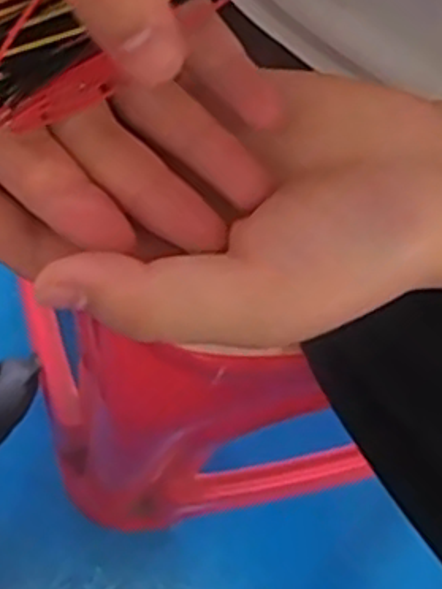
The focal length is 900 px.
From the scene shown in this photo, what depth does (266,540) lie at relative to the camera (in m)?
0.805

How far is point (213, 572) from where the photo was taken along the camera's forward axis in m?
0.798

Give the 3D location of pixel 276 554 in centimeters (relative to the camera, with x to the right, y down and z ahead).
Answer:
(4.7, 22.8, 80.2)

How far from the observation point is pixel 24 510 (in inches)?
31.76

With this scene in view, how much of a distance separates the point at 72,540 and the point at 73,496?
3.9cm

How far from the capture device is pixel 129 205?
20.8 centimetres

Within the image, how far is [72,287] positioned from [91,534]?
0.661 m

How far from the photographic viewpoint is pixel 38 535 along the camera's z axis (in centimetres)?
80.3

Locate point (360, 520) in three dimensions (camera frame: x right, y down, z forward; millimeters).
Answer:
(120, 196, 801)

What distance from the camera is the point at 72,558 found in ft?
2.627

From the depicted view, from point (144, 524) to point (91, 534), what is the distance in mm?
50

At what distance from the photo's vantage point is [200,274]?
191mm

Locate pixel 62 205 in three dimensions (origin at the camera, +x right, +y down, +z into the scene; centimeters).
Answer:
(-3.7, -2.1, 20.5)

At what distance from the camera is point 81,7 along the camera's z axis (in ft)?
0.587

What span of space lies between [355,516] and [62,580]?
0.263m

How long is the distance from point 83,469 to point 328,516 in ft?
0.720

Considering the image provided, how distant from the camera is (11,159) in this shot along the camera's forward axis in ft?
0.669
